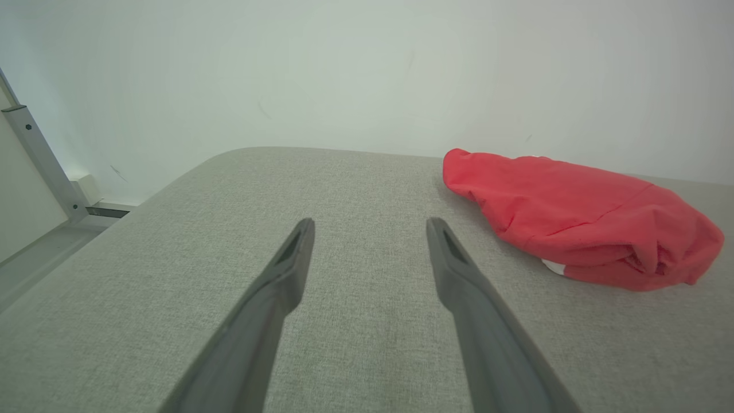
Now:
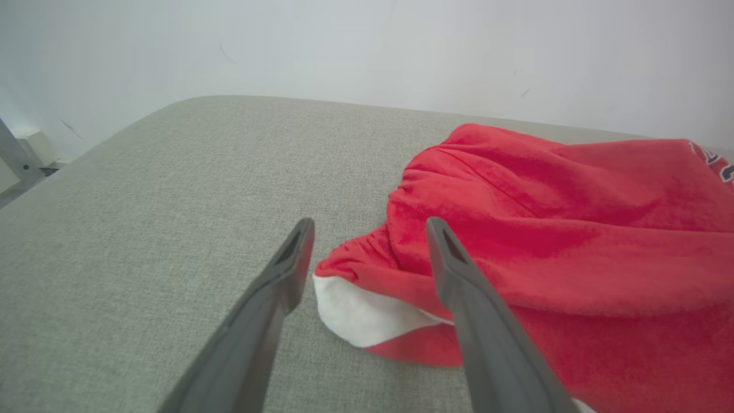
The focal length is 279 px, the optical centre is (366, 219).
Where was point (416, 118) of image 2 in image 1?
[432, 166]
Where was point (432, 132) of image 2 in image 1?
hidden
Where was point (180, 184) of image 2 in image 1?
[243, 226]
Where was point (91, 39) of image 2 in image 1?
[145, 98]
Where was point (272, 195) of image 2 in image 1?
[320, 235]
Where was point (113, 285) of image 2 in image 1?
[202, 308]
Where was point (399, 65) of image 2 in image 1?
[413, 117]
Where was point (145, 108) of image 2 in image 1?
[188, 155]
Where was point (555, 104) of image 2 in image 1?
[556, 146]
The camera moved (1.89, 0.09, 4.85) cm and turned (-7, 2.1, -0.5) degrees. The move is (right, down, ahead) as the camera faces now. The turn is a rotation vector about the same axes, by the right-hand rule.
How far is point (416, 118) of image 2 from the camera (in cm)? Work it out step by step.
Same point in image 1: (432, 166)
Lens distortion: small
With the camera's turn undone = (432, 166) rotated by (7, -2.1, 0.5) degrees = (424, 131)
Disparity in y = 131 - 118 = 13 px
Pixels from centre = 131 - 219 = -88 px
Depth = (focal length * move down - pixels from centre * move ahead) / disparity = (279 * 0.09 - (-88) * 4.85) / 13 = (25.11 - (-426.8)) / 13 = 451.91 / 13 = 34.8 cm
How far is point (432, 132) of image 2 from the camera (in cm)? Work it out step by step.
Same point in image 1: hidden, so can't triangulate
Estimated depth: about 31.6 cm
